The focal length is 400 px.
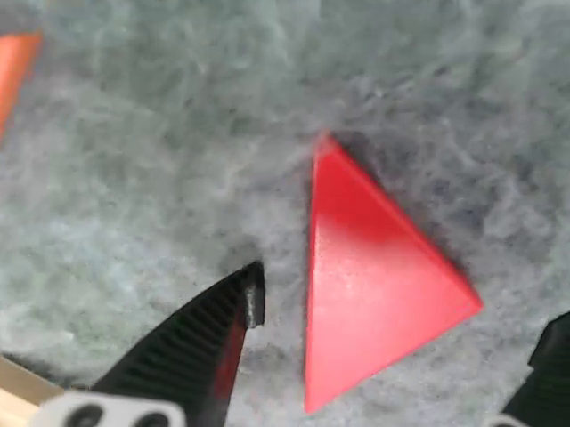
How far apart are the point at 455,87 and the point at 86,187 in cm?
9.7

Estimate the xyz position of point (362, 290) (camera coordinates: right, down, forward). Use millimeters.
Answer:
(24, 23, 117)

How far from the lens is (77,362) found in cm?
14.7

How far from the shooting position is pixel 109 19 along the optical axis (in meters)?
0.090

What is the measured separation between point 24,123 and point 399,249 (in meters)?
0.102

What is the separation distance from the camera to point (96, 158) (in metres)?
0.106

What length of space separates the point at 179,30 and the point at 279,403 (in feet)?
0.426

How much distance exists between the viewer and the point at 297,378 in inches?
5.68

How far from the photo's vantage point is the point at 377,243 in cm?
10.9

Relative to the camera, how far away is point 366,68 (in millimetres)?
91

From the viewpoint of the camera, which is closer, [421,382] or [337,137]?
[337,137]

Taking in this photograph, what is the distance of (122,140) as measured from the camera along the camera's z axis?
4.07 inches

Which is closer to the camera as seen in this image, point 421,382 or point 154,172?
point 154,172

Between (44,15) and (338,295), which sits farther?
(338,295)

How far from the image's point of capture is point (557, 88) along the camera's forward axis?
91mm

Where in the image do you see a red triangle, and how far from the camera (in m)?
(374,285), 0.115 m

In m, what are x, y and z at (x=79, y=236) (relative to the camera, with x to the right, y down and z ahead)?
(-0.059, 0.008, 0.119)

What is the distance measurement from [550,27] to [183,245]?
0.342 feet
